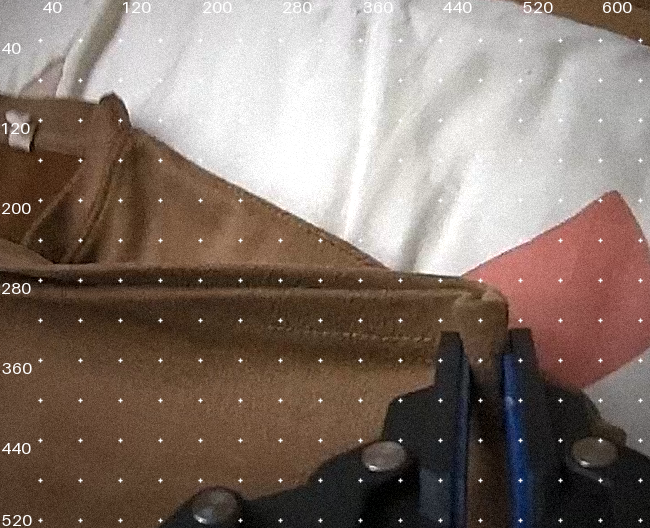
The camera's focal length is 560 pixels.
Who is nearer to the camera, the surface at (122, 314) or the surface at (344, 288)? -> The surface at (344, 288).
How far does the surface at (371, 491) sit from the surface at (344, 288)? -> Around 8 centimeters.
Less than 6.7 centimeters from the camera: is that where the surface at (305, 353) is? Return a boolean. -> False
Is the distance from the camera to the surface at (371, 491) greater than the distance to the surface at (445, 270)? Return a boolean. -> False
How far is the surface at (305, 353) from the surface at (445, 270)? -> Around 5 centimeters.
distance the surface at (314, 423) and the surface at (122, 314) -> Around 8 centimeters.
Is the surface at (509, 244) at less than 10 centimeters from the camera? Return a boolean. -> False
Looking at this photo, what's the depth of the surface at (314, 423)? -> Around 16 centimeters.
